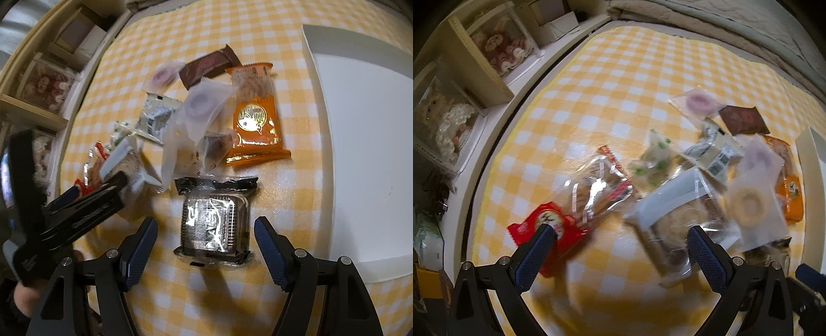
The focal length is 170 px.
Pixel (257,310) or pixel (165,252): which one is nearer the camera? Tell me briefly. Pixel (257,310), it seems.
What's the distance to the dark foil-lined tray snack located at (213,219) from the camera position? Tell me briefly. Maybe 13.9 cm.
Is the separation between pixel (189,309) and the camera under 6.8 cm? no
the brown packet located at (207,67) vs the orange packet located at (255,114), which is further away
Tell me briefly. Probably the brown packet.
